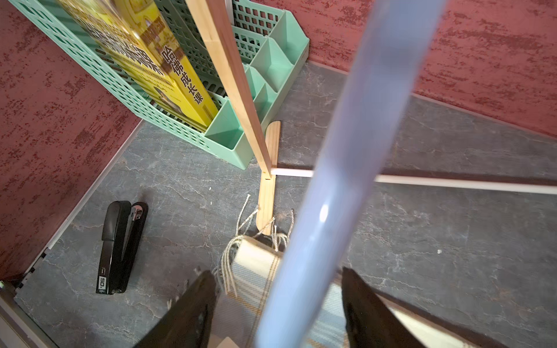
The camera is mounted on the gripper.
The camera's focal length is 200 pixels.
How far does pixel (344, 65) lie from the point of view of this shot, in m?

0.485

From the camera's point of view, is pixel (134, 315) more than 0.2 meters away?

yes

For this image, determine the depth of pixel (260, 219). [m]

0.365

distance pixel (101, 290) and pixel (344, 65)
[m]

0.653

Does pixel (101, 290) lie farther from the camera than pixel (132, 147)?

no

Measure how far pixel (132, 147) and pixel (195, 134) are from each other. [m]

0.204

